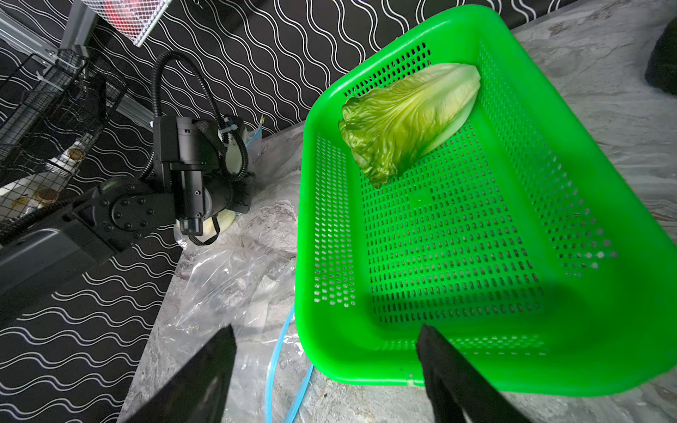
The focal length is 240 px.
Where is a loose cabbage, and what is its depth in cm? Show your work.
Location: (406, 117)
Opposite edges: (351, 152), (477, 69)
Apparent size = √((477 − 351)² + (152 − 69)²) = 151 px
True size ≈ 17.2 cm
Depth = focal length × true size / apparent size = 240 × 17.2 / 151 = 27.3 cm
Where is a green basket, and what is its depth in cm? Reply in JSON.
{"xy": [365, 369], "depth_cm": 18.1}
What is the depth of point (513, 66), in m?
0.214
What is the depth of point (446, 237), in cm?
27.4
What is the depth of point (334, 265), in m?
0.295
